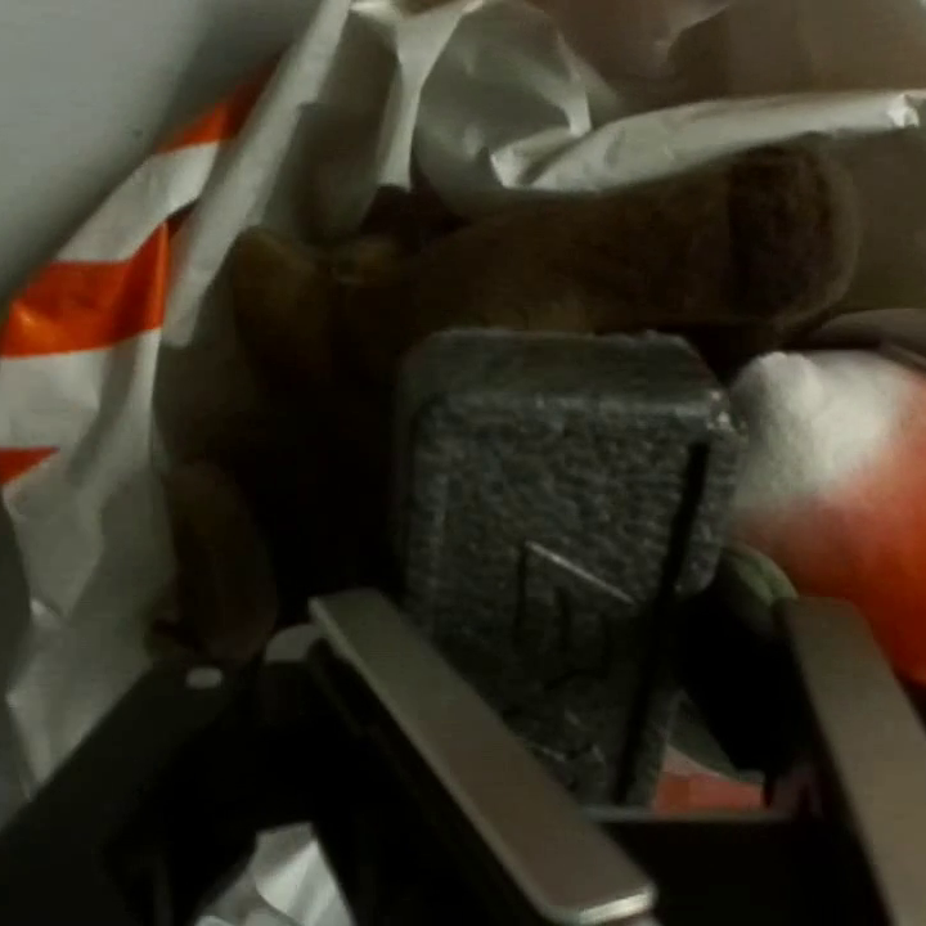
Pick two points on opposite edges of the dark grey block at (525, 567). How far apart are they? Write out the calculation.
Actual span ≈ 4.8 cm
Edge pixels: (399, 565), (716, 571)
Apparent span = √((716 − 399)² + (571 − 565)²) = 317 px
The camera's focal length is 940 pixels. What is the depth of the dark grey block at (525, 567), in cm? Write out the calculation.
Depth = focal length × actual span / apparent span = 940 × 4.8 / 317 = 14.2 cm
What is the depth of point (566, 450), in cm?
13.4
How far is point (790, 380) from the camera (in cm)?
16.7
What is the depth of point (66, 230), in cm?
23.3
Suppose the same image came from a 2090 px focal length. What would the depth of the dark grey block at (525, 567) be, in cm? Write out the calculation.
Depth = focal length × actual span / apparent span = 2090 × 4.8 / 317 = 31.6 cm
